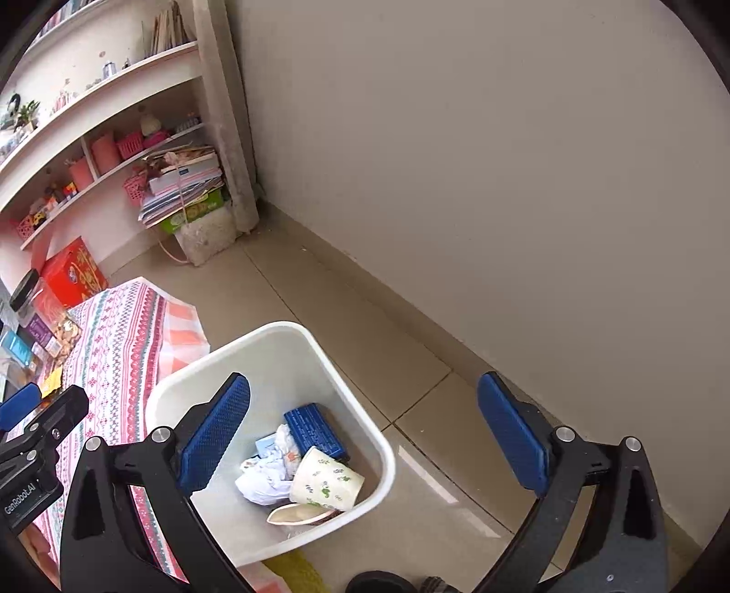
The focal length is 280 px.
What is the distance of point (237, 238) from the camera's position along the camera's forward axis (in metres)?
0.949

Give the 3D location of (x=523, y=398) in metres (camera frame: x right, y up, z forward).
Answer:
(0.269, -0.171, 0.403)

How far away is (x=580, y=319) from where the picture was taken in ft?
0.894

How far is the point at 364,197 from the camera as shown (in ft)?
1.684

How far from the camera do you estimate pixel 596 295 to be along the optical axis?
0.243 metres

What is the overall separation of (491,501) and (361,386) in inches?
13.26

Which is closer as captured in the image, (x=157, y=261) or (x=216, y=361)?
(x=216, y=361)

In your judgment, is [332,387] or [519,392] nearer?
[332,387]

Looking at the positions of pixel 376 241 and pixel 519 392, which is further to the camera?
pixel 376 241

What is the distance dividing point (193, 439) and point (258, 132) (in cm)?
95.0

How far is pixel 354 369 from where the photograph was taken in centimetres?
56.3

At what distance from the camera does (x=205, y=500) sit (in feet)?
0.780

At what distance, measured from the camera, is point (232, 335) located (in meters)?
0.643

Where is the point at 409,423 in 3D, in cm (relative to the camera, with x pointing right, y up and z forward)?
(8.1, -22.7, 47.2)

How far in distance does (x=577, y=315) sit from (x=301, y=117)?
2.141 feet

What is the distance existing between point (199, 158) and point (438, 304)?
846 mm

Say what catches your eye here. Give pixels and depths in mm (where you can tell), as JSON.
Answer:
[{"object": "tiled floor", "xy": [356, 329], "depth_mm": 636}, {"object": "paper cup", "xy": [326, 484], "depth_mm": 282}, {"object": "dark blue box", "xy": [315, 429], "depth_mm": 384}, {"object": "red box", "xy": [73, 274]}]

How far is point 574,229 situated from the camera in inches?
9.31
